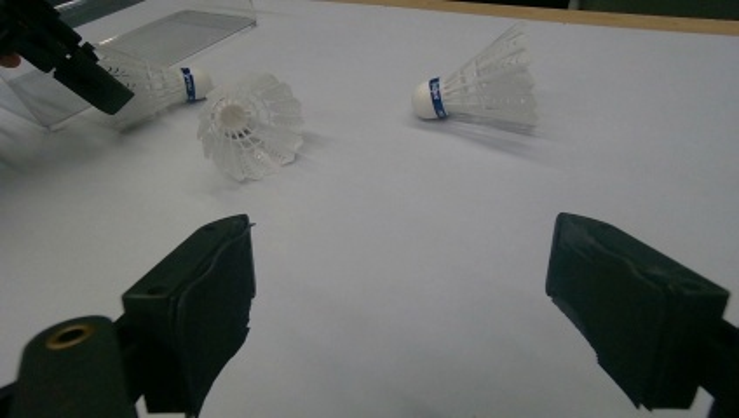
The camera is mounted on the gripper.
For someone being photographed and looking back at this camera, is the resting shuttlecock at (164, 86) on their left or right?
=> right
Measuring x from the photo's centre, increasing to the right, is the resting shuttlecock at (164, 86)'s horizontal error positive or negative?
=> negative
